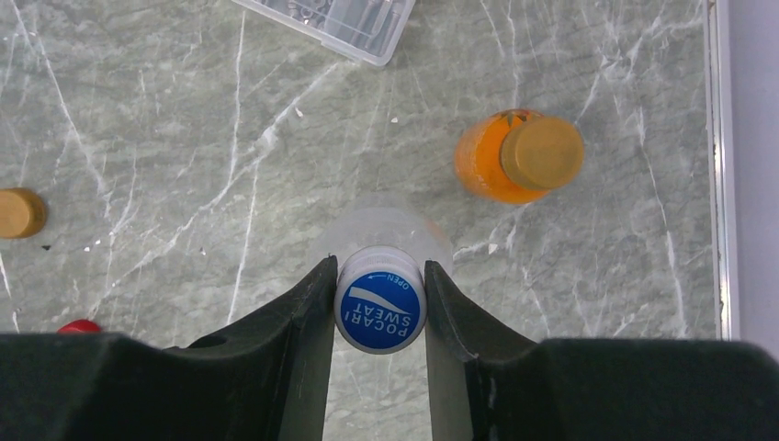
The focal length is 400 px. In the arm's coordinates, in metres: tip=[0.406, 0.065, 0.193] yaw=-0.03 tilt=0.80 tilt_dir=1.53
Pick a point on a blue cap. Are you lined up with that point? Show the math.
Blue cap: pixel (379, 293)
Going straight down, the gripper lands at: (381, 268)
Offset right in the picture ~ 0.001 m
Offset up in the picture ~ -0.001 m
Picture right, in the arm's axes = (cos(yaw), sin(yaw)) = (cos(-0.03), sin(-0.03)) = (1.000, -0.030)
Picture up, in the arm's axes = (-sin(yaw), cos(yaw)) = (0.030, 1.000)
Move = offset right * picture right + offset up * picture up = 0.001 * (1.000, -0.030) + (-0.001) * (0.030, 1.000) = (0.001, -0.001) m
Goal = tip + move = (0.406, 0.065) + (0.001, -0.001) = (0.407, 0.064) m
Distance to move = sqrt(0.001**2 + (-0.001)**2) = 0.001 m
Lined up (within 0.02 m)? 0.001 < 0.02, so yes
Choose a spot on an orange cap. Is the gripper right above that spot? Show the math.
Orange cap: pixel (23, 209)
Going straight down, the gripper lands at: (381, 268)
Offset right in the picture ~ -0.284 m
Offset up in the picture ~ 0.014 m
Picture right, in the arm's axes = (cos(yaw), sin(yaw)) = (cos(-0.03), sin(-0.03)) = (1.000, -0.030)
Picture up, in the arm's axes = (-sin(yaw), cos(yaw)) = (0.030, 1.000)
Move = offset right * picture right + offset up * picture up = -0.284 * (1.000, -0.030) + 0.014 * (0.030, 1.000) = (-0.284, 0.023) m
Goal = tip + move = (0.406, 0.065) + (-0.284, 0.023) = (0.122, 0.088) m
Distance to move = sqrt((-0.284)**2 + 0.023**2) = 0.285 m
Lined up (within 0.02 m)? 0.285 >= 0.02, so no
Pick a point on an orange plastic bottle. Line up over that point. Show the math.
Orange plastic bottle: pixel (520, 151)
Going straight down, the gripper lands at: (381, 268)
Offset right in the picture ~ 0.073 m
Offset up in the picture ~ 0.050 m
Picture right, in the arm's axes = (cos(yaw), sin(yaw)) = (cos(-0.03), sin(-0.03)) = (1.000, -0.030)
Picture up, in the arm's axes = (-sin(yaw), cos(yaw)) = (0.030, 1.000)
Move = offset right * picture right + offset up * picture up = 0.073 * (1.000, -0.030) + 0.050 * (0.030, 1.000) = (0.074, 0.048) m
Goal = tip + move = (0.406, 0.065) + (0.074, 0.048) = (0.480, 0.113) m
Distance to move = sqrt(0.074**2 + 0.048**2) = 0.088 m
Lined up already (within 0.02 m)? 0.088 >= 0.02, so no
